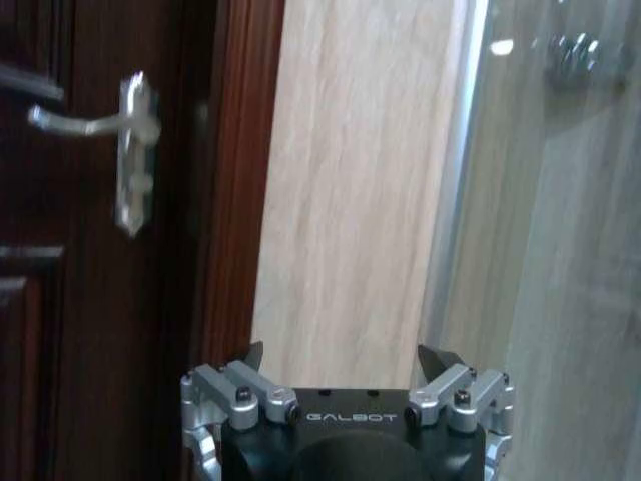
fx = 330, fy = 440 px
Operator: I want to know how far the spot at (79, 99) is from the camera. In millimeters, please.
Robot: roughly 364 millimeters
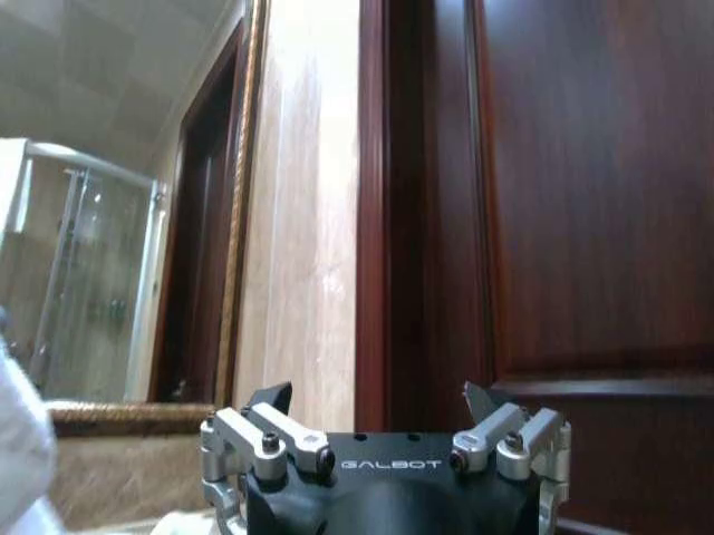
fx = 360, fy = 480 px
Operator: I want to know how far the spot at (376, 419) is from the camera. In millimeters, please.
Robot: roughly 594 millimeters
